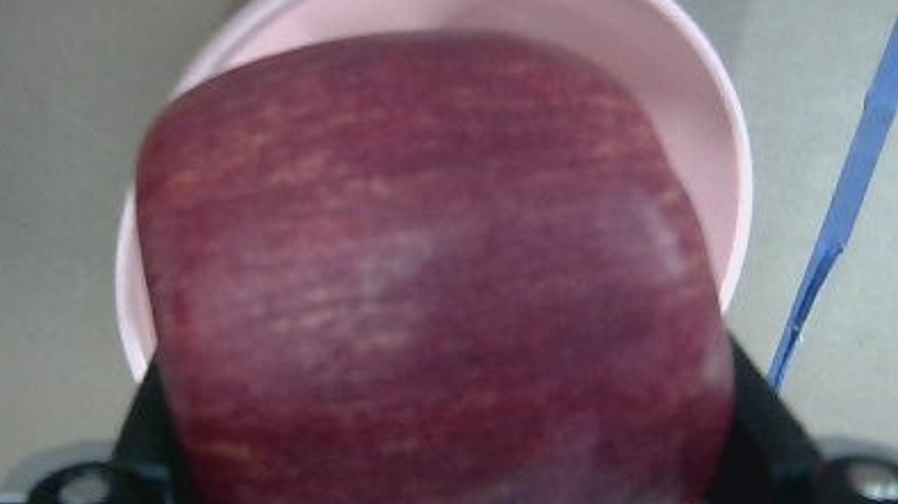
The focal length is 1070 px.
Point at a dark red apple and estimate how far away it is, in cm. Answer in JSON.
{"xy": [447, 366], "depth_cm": 11.8}
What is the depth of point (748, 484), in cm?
12.2
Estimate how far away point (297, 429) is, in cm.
11.7
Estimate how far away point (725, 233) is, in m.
0.256
